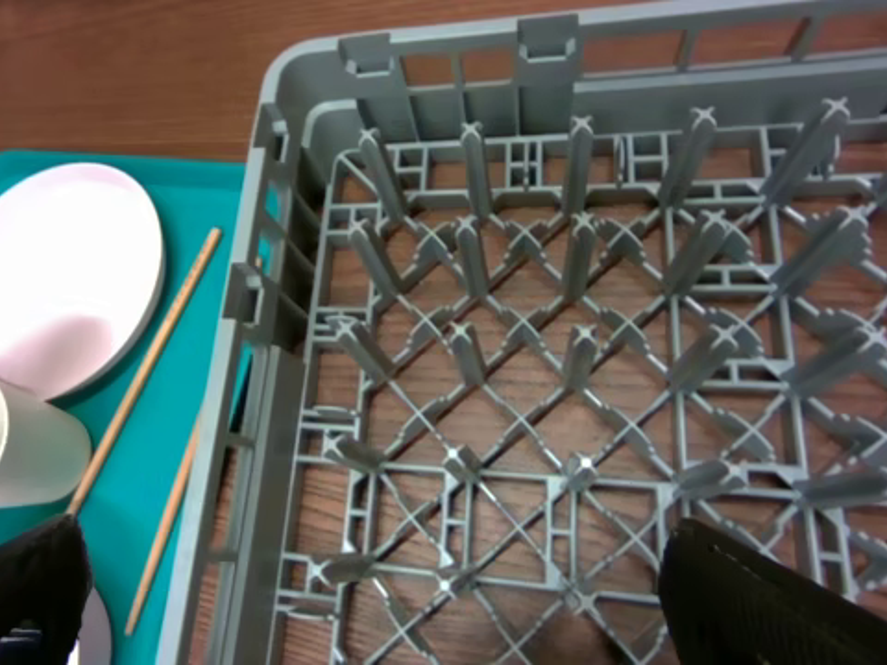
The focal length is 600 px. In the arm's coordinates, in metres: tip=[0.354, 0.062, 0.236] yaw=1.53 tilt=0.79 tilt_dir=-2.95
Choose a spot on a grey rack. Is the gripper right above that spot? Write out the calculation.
Grey rack: pixel (544, 43)
Going straight down, the gripper lands at: (471, 544)
Gap right in the picture ~ 0.053 m
Gap up in the picture ~ 0.245 m
Picture right, in the arm's axes = (cos(yaw), sin(yaw)) = (cos(1.53), sin(1.53)) = (0.041, 0.999)
Picture up, in the arm's axes = (-sin(yaw), cos(yaw)) = (-0.999, 0.041)
Move = gap right * picture right + gap up * picture up = 0.053 * (0.041, 0.999) + 0.245 * (-0.999, 0.041) = (-0.243, 0.063) m
New position = tip + move = (0.354, 0.062) + (-0.243, 0.063) = (0.111, 0.125) m
Distance to move = sqrt((-0.243)**2 + 0.063**2) = 0.251 m
Lined up (within 0.02 m)? 0.251 >= 0.02, so no
